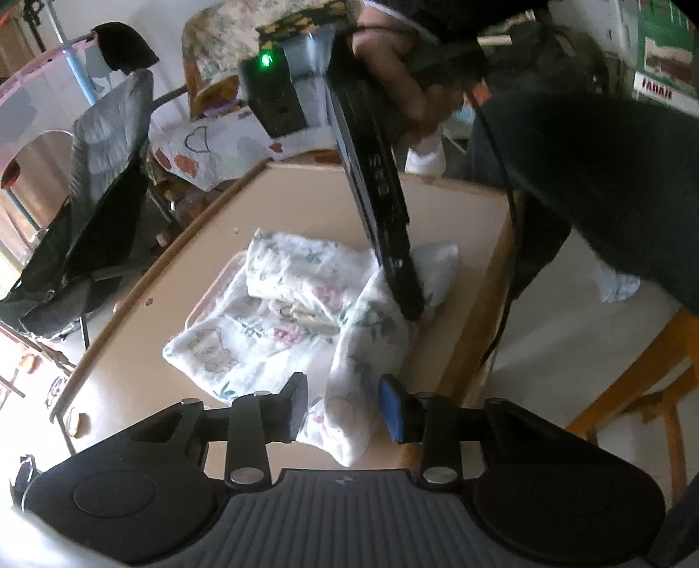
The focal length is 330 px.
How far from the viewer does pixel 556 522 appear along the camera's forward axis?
3.8cm

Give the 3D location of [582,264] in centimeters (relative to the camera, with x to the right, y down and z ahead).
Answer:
(67.9, -11.0, 76.7)

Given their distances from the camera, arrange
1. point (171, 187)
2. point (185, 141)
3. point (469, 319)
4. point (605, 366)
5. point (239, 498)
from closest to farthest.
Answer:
point (239, 498) → point (469, 319) → point (605, 366) → point (185, 141) → point (171, 187)

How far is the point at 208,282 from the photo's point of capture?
32.5 centimetres

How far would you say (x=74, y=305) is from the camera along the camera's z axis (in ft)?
1.808

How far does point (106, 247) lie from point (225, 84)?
2.586 feet

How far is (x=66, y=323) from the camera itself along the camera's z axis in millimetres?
568

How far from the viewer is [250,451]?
72 mm

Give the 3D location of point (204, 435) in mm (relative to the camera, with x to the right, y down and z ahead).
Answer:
(-43, 40, 86)

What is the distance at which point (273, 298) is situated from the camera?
0.865 ft

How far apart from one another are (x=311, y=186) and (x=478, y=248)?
22.3 cm

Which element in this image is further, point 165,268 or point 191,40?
point 191,40

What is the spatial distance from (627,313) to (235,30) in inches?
69.09

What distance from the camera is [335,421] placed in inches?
6.03

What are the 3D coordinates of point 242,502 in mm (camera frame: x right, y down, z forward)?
(-19, 37, 51)

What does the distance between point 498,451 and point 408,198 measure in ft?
0.973

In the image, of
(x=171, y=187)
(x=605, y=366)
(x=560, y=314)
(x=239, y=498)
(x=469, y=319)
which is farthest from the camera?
(x=171, y=187)

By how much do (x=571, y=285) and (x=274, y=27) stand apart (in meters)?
1.372

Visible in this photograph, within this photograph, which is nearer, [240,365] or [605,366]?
[240,365]

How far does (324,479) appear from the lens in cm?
6.0

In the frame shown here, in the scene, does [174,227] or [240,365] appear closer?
[240,365]

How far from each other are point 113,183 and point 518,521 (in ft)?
2.973

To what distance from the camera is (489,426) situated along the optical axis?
83 millimetres
